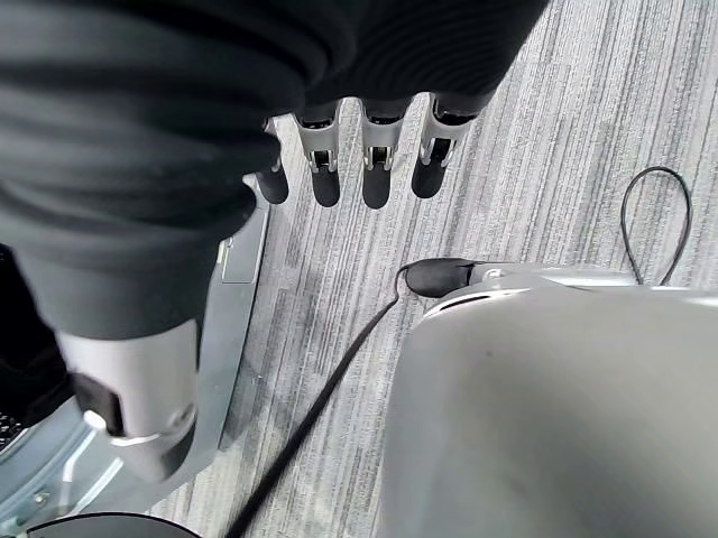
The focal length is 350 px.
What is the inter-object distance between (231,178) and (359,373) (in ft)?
1.910

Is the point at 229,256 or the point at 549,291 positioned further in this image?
the point at 229,256

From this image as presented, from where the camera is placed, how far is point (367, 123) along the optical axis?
0.477 feet

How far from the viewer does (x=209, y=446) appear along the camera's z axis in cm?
65.6

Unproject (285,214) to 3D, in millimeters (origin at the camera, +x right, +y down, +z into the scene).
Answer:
(-105, -132, 657)

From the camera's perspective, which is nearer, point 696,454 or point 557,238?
point 696,454

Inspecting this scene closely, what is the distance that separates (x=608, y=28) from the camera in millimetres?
490

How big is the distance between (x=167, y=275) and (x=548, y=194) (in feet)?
1.886

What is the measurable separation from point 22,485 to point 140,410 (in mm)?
479

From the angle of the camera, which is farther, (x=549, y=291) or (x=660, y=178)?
(x=660, y=178)

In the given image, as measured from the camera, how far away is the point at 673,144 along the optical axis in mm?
464

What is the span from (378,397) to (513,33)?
1.910ft

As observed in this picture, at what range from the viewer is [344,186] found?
24.35 inches

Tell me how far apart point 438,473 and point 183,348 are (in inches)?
2.51

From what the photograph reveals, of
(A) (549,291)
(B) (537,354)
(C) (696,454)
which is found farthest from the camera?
(A) (549,291)

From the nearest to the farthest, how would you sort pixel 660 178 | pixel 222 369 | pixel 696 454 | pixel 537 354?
pixel 696 454 < pixel 537 354 < pixel 660 178 < pixel 222 369

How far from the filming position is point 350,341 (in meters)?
0.621

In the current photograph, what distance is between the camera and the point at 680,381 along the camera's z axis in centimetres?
8.4

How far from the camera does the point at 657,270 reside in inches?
18.66

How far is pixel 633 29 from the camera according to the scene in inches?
18.87

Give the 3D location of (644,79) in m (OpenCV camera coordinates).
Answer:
(0.406, -0.279, 0.475)

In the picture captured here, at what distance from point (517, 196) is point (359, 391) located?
1.316ft

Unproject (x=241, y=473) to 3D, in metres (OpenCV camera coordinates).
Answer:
(-0.198, 0.369, 0.702)
